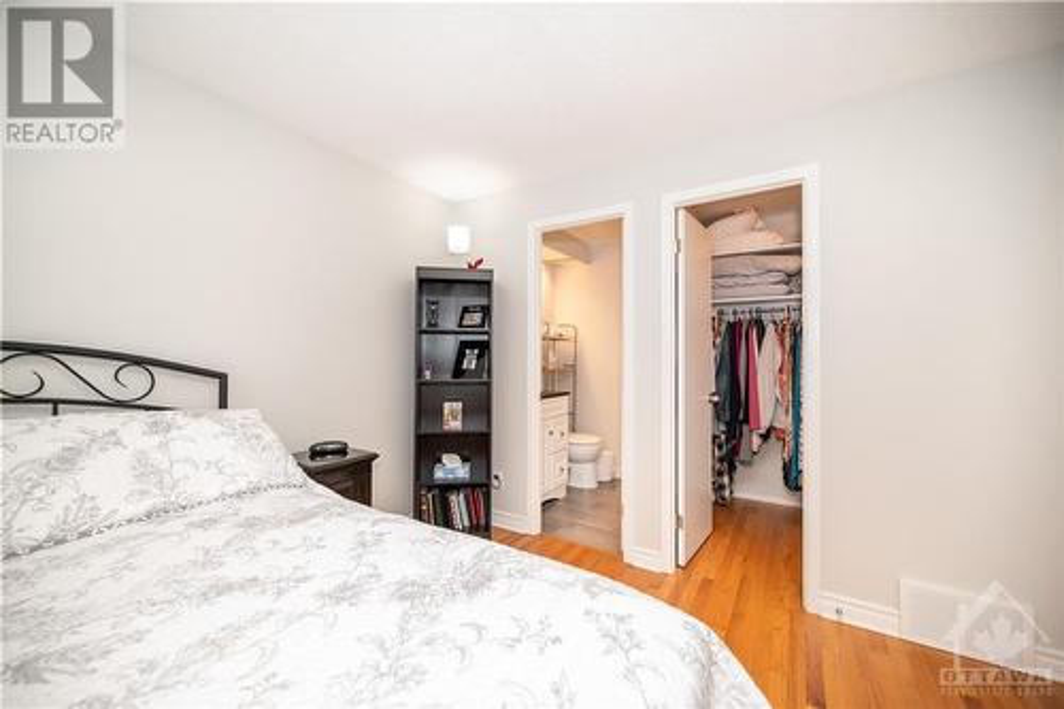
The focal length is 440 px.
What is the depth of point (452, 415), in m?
2.977
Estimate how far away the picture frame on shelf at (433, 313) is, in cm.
300.3
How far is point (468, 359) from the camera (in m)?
3.051
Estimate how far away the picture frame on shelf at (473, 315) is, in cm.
296.3
